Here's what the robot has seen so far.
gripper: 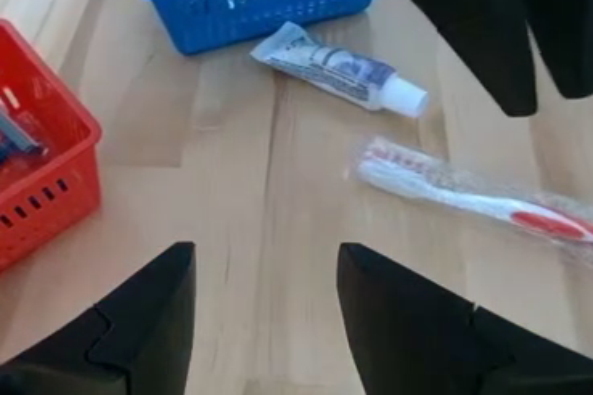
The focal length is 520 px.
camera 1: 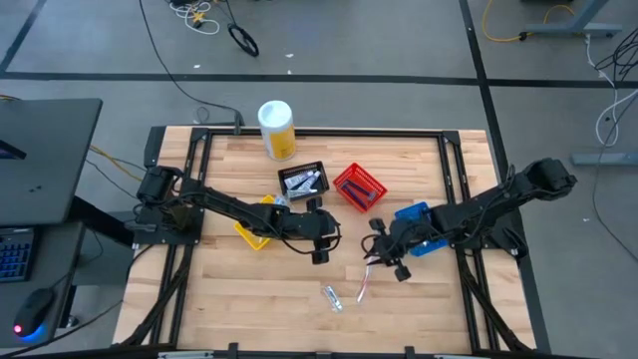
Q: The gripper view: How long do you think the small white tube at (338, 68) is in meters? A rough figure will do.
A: The span of the small white tube at (338, 68) along its longest direction is 0.10 meters.
